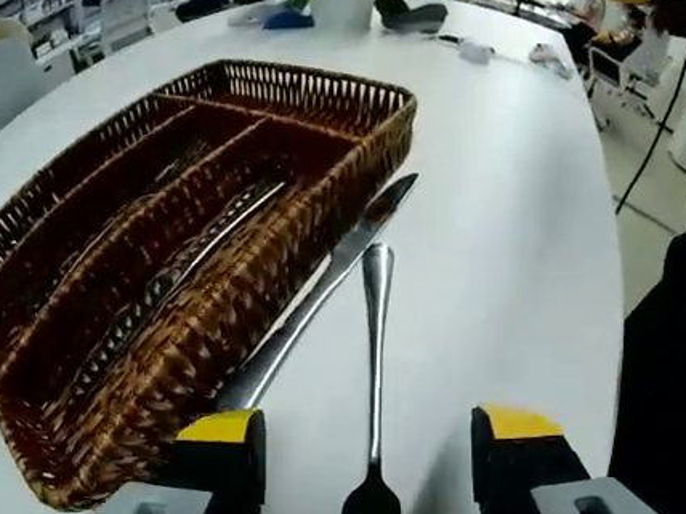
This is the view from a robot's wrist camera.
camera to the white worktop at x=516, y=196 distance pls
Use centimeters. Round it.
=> 25
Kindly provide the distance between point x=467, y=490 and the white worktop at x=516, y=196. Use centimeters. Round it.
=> 22
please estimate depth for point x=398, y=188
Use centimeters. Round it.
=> 25
